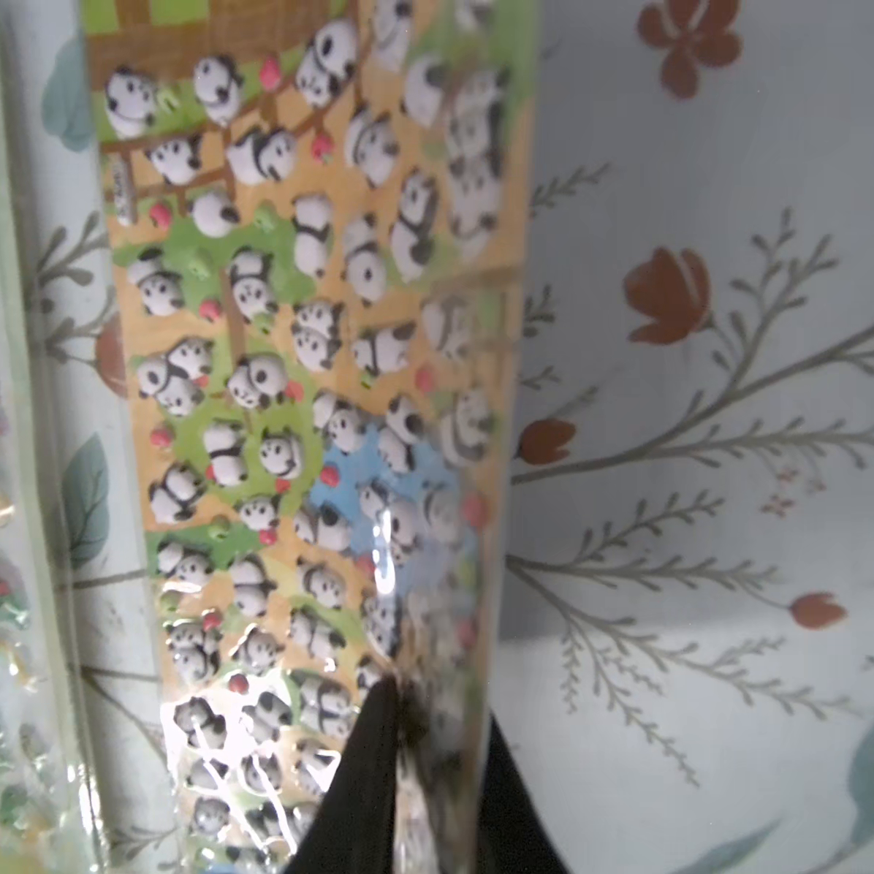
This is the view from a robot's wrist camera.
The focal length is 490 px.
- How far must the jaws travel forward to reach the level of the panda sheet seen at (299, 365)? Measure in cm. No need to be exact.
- 3 cm
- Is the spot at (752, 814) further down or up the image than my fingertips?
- down
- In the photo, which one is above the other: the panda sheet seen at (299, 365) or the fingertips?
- the panda sheet seen at (299, 365)
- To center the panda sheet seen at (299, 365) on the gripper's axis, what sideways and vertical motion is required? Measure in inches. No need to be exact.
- 1 in left and 2 in up
